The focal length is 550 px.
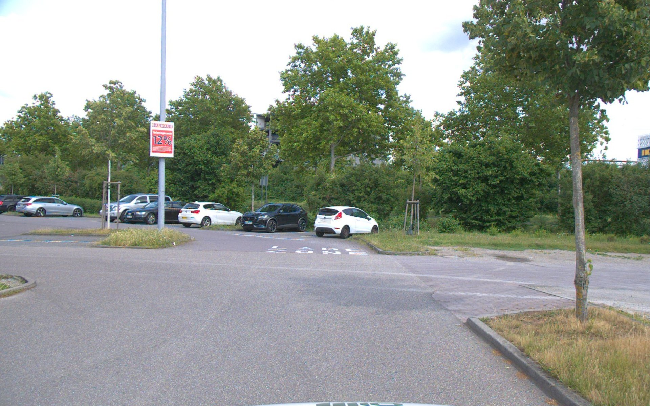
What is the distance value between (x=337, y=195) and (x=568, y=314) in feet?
97.7

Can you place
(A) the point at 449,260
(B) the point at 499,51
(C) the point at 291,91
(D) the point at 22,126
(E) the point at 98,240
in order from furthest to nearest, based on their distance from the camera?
(D) the point at 22,126
(C) the point at 291,91
(E) the point at 98,240
(A) the point at 449,260
(B) the point at 499,51

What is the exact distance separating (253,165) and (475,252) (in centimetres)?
1722

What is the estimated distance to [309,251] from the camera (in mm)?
16738

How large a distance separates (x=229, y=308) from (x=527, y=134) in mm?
31568

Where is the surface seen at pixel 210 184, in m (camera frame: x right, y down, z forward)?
(-9.45, -1.13, 43.04)

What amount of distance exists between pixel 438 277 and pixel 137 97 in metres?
61.6

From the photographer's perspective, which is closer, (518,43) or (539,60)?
(518,43)

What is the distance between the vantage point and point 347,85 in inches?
1826

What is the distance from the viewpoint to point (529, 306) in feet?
25.4

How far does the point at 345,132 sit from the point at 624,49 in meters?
39.2

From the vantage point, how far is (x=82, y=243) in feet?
59.5

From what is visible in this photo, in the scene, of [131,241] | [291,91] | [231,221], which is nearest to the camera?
[131,241]

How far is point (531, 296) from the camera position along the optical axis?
28.3ft

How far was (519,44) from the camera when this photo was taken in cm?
632

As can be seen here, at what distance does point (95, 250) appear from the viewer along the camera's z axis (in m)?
15.3

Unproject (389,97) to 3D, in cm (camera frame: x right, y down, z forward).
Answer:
(482, -803, 4484)

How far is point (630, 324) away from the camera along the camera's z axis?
629 centimetres

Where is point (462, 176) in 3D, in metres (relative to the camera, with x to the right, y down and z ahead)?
(7.29, -1.22, 30.20)

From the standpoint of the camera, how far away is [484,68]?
6.88m

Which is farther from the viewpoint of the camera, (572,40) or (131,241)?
(131,241)

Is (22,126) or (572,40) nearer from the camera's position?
(572,40)

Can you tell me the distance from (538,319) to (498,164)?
24569mm
